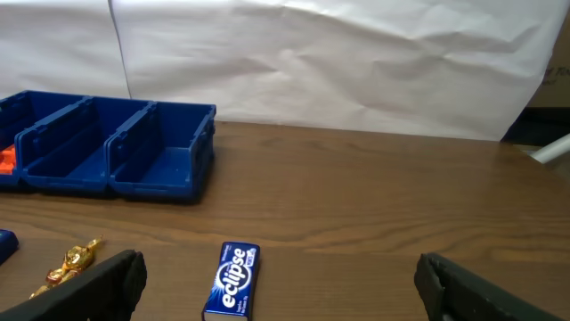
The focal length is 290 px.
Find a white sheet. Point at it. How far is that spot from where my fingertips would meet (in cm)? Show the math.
Where the fingertips would meet: pixel (284, 253), depth ~ 9.9 cm
White sheet: pixel (338, 61), depth ~ 55.3 cm
Forward = object depth - fingertip depth = 55.3 - 9.9 = 45.4 cm
Right of the fingertips ~ 10.5 cm
Down from the fingertips ~ -22.3 cm
Straight-line distance = sqrt(forward**2 + right**2 + down**2) = sqrt(45.4**2 + 10.5**2 + (-22.3)**2) = 51.7 cm
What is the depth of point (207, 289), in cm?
27.1
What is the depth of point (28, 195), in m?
0.358
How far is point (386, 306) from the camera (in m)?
0.271
